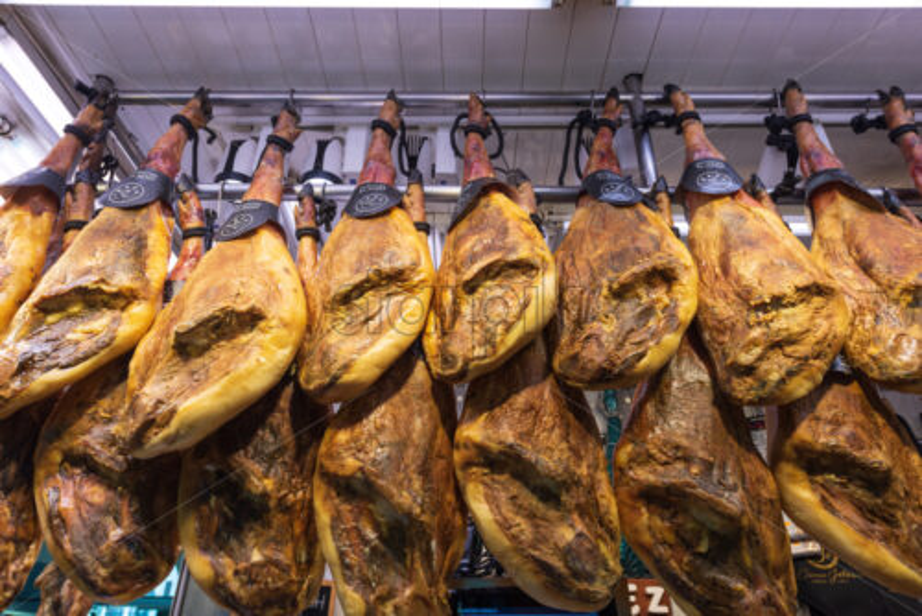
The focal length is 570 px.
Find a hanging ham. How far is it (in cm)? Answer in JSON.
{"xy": [104, 474], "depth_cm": 94.1}
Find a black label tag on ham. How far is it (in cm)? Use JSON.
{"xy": [845, 181], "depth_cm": 116.3}
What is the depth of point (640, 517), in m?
0.90
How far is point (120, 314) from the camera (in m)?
0.99
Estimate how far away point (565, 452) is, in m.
0.89
